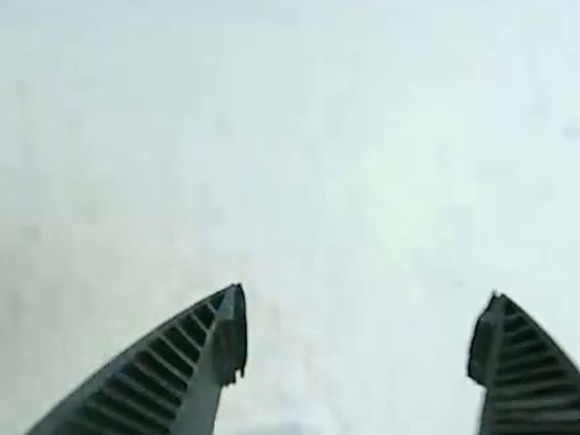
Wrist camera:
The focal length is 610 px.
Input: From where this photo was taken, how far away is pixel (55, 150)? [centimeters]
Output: 30.2
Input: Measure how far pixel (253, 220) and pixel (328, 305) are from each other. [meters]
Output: 0.057
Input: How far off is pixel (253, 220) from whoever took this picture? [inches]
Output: 12.3
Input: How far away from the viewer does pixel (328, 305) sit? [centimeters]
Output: 30.3
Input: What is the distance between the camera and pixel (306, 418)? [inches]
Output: 11.0
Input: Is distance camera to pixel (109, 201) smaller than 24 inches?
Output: yes
